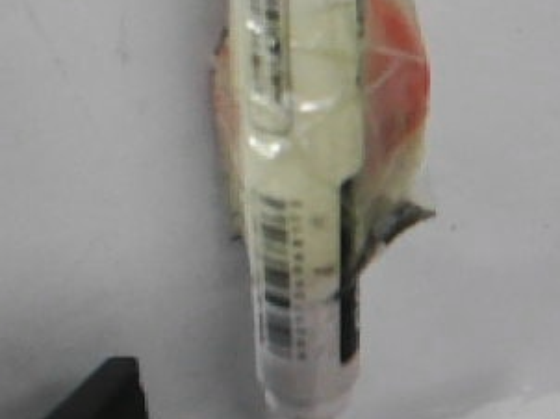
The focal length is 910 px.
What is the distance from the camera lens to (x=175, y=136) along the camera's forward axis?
0.140m

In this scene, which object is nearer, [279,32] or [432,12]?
[279,32]

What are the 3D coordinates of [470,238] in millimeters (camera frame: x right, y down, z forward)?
(32, 5, 152)

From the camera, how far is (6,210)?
0.143 metres

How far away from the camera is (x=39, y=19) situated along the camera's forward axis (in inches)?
5.18

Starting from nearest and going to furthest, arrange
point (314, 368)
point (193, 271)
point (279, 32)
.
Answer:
point (279, 32), point (314, 368), point (193, 271)

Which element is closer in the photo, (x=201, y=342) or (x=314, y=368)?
(x=314, y=368)

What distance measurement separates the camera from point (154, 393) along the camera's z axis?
0.159 metres

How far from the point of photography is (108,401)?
0.100 meters

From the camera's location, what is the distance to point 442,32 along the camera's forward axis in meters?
0.136

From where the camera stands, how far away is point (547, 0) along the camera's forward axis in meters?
0.135

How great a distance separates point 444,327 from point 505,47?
51 millimetres

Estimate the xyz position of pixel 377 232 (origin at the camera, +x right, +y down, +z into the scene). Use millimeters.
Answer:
(14, 3, 128)

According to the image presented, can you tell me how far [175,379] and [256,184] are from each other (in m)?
0.053

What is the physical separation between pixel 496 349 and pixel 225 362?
1.89 inches

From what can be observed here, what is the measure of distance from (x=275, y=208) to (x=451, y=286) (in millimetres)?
50

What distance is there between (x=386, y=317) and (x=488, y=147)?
35 millimetres

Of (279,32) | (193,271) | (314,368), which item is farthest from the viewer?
(193,271)

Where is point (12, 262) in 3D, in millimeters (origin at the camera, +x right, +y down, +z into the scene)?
(-41, 8, 147)

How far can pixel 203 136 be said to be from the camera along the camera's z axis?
0.461 ft

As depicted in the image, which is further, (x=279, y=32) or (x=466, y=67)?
(x=466, y=67)

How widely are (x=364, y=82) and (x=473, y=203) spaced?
0.144 feet

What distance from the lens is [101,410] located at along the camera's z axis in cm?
9.8
